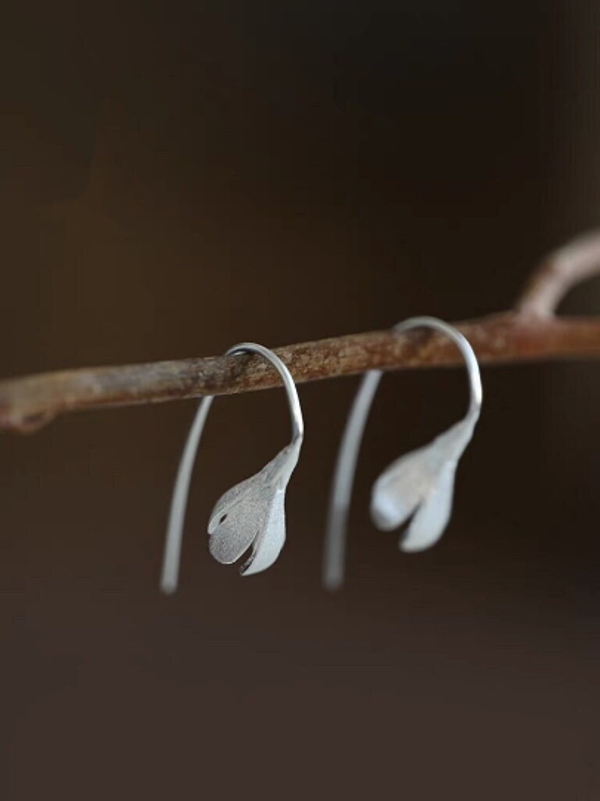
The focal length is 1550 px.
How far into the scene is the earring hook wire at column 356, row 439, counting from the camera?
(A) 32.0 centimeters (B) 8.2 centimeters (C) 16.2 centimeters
(C)
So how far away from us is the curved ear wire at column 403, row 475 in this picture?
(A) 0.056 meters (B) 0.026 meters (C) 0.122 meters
(C)
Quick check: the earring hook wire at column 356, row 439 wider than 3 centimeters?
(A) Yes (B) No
(B)
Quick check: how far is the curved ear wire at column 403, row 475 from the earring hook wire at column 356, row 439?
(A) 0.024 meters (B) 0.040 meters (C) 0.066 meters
(B)
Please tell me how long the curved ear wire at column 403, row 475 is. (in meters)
0.022 meters
